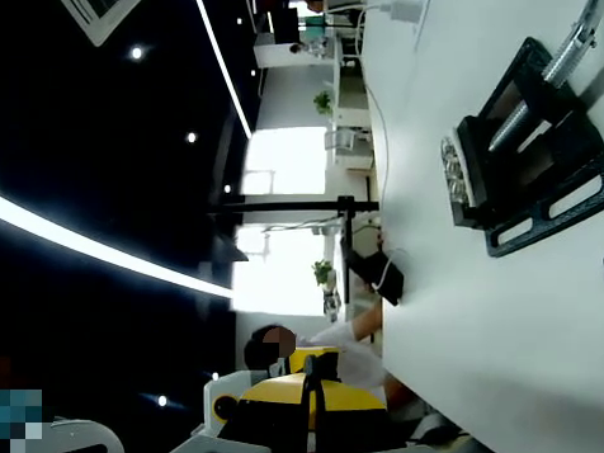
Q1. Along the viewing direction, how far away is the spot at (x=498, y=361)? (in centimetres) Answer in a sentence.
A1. The estimated depth of the spot at (x=498, y=361) from the camera is 17.1 cm.

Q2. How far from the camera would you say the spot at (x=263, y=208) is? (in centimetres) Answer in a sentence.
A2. The spot at (x=263, y=208) has a depth from the camera of 99.4 cm.

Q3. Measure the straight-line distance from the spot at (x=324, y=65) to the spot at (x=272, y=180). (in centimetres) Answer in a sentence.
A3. The 3D distance between the spot at (x=324, y=65) and the spot at (x=272, y=180) comes to 288.4 cm.

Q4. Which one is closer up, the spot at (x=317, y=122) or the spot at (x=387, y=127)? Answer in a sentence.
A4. Of the two, the spot at (x=317, y=122) and the spot at (x=387, y=127), the one nearest the camera is the spot at (x=387, y=127).

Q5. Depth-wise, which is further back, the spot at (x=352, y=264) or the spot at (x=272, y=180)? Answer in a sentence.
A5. Of the two, the spot at (x=352, y=264) and the spot at (x=272, y=180), the farther is the spot at (x=272, y=180).

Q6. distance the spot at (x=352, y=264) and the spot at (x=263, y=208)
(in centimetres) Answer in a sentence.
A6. Measured point to point, the spot at (x=352, y=264) and the spot at (x=263, y=208) are 55.1 cm apart.

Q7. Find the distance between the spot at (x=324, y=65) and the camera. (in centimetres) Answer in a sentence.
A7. The spot at (x=324, y=65) sits 511.3 cm from the camera.

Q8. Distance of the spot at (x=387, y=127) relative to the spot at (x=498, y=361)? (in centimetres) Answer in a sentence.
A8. The actual distance between the spot at (x=498, y=361) and the spot at (x=387, y=127) is close to 61.2 cm.

